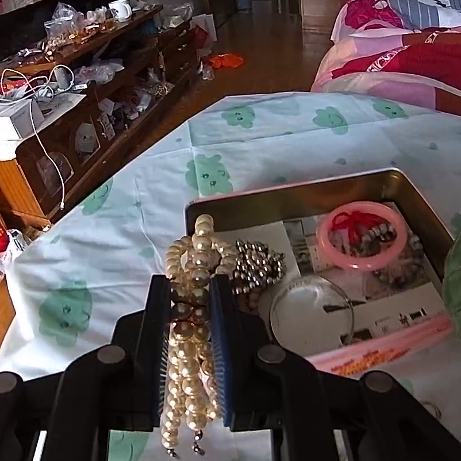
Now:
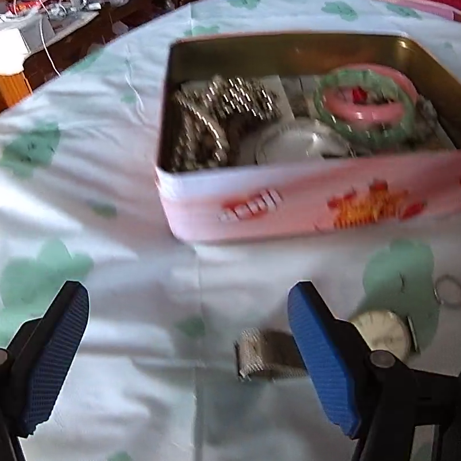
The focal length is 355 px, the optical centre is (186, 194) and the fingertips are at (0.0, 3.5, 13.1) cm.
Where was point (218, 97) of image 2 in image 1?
[235, 269]
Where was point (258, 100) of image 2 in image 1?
[269, 264]
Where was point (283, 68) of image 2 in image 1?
[285, 212]
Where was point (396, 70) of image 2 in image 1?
[387, 203]
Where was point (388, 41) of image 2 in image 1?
[381, 176]
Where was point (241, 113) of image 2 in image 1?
[257, 284]
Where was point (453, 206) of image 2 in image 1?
[432, 342]
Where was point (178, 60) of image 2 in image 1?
[192, 221]
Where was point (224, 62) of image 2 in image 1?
[232, 213]
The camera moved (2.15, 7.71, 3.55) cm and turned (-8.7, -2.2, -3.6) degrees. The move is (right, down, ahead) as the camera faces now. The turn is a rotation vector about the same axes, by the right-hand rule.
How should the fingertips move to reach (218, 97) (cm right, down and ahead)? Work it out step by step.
Same point in image 1: (235, 269)
Lens distortion: small
With the camera's turn undone = (235, 269) rotated by (8.7, 2.2, 3.6) degrees = (245, 218)
Shift in y = 218 - 97 = 121 px
Pixels from centre = 218 - 194 = 24 px
Depth = (focal length * move down - pixels from centre * move ahead) / shift = (355 * 7.71 - 24 * 3.55) / 121 = (2737.05 - 85.2) / 121 = 2651.85 / 121 = 21.9 cm
Right of the camera = (x - centre x) * depth / focal length = (218 - 186) * 21.9 / 355 = 2.0 cm
Down from the camera = (y - centre y) * depth / focal length = (97 - 194) * 21.9 / 355 = -6.0 cm
From the fingertips = (right, down, depth) - fingertips = (2.0, -6.0, 21.9) - (0.0, 3.5, 13.1) = (2.0, -9.5, 8.8) cm
Would closing now pinch that exact spot? no
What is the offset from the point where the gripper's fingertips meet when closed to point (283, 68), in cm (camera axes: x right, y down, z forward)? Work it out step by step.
Same point in image 1: (285, 212)
Lens distortion: too large to triangulate
Estimated depth: about 26.2 cm
Right of the camera: about 7.7 cm
Down from the camera: about -10.0 cm
From the fingertips = (right, down, depth) - fingertips = (7.7, -10.0, 26.2) - (0.0, 3.5, 13.1) = (7.7, -13.5, 13.1) cm
Would closing now pinch that exact spot? no
